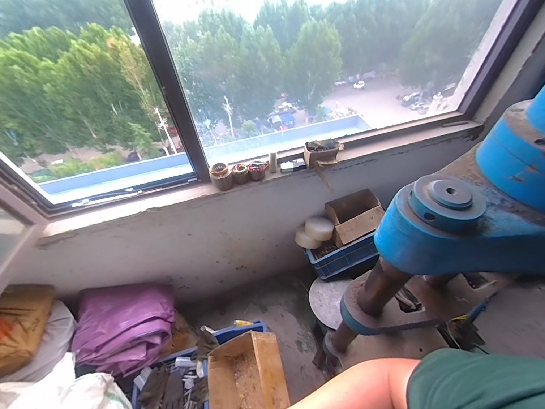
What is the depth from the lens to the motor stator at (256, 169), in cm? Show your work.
Opposite edges: (258, 159), (258, 181)
Real span parallel to the image plane ≈ 9.2 cm
Span in pixels = 181 - 159 = 22 px
Focal length ≈ 230 px
Distance from the camera = focal length * real span / span in pixels = 230 * 9.2 / 22 = 96.2 cm
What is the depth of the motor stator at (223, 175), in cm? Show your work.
Opposite edges: (216, 163), (226, 190)
Real span parallel to the image plane ≈ 12.2 cm
Span in pixels = sqrt((226 - 216)^2 + (190 - 163)^2) = 29 px
Distance from the camera = focal length * real span / span in pixels = 230 * 12.2 / 29 = 96.8 cm
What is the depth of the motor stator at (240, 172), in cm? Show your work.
Opposite edges: (240, 163), (240, 184)
Real span parallel to the image plane ≈ 9.2 cm
Span in pixels = 184 - 163 = 21 px
Distance from the camera = focal length * real span / span in pixels = 230 * 9.2 / 21 = 100.8 cm
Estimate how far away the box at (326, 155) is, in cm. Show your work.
Opposite edges: (304, 156), (343, 148)
Real span parallel to the image plane ≈ 17.8 cm
Span in pixels = sqrt((343 - 304)^2 + (156 - 148)^2) = 40 px
Distance from the camera = focal length * real span / span in pixels = 230 * 17.8 / 40 = 102.3 cm
